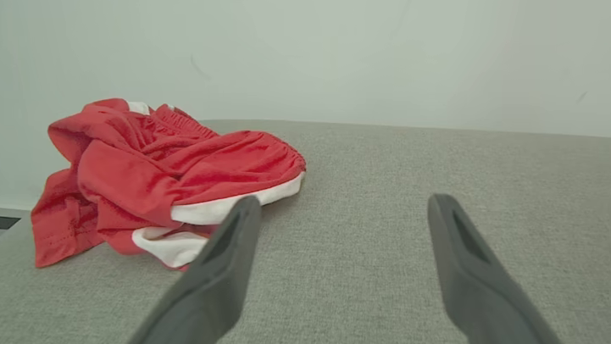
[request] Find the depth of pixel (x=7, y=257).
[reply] The camera is 321 millimetres from pixel (x=7, y=257).
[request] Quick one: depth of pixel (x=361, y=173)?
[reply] It's 370 millimetres away.
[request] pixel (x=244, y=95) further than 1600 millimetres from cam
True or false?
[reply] false
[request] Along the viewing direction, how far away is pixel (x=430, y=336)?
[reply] Looks like 219 millimetres.
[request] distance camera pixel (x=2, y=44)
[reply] It's about 725 millimetres away.
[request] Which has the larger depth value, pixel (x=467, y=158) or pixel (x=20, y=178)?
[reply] Pixel (x=20, y=178), it's more distant.
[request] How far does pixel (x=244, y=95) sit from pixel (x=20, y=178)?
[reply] Just about 512 millimetres.
